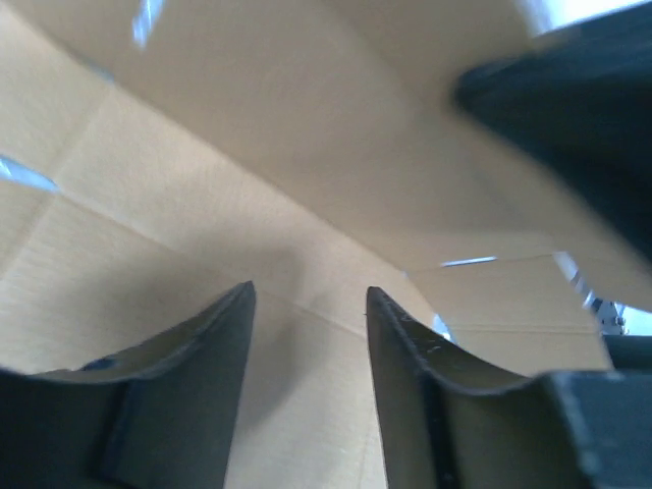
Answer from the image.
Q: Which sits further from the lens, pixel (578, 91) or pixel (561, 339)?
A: pixel (561, 339)
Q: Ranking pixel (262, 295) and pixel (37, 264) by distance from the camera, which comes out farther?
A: pixel (262, 295)
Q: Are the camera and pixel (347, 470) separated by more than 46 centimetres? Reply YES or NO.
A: NO
